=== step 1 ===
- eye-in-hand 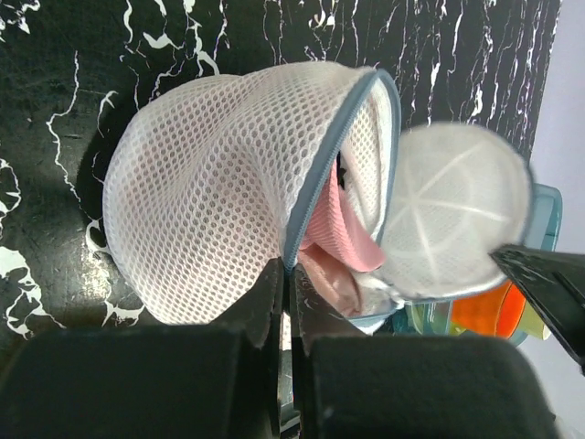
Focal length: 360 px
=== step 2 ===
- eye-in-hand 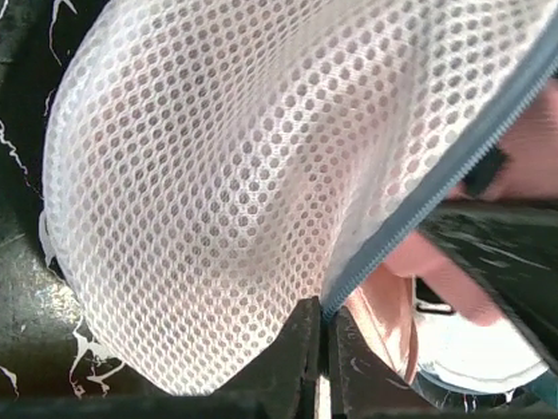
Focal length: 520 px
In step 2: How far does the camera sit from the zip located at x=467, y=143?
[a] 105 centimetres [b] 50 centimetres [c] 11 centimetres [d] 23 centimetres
[c] 11 centimetres
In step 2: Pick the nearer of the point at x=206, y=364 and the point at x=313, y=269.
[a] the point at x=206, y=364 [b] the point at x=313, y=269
[b] the point at x=313, y=269
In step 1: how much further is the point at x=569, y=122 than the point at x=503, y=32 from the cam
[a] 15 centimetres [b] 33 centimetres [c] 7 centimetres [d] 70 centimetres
[a] 15 centimetres
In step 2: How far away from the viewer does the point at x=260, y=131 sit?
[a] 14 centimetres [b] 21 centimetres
[a] 14 centimetres
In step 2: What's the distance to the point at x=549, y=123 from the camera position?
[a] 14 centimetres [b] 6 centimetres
[a] 14 centimetres
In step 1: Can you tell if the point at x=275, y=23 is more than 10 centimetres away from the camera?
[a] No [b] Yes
[b] Yes
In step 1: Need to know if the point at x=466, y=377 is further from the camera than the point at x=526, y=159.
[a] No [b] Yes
[a] No
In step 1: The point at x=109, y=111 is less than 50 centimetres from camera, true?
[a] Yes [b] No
[a] Yes
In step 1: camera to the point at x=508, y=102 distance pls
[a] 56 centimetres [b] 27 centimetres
[a] 56 centimetres
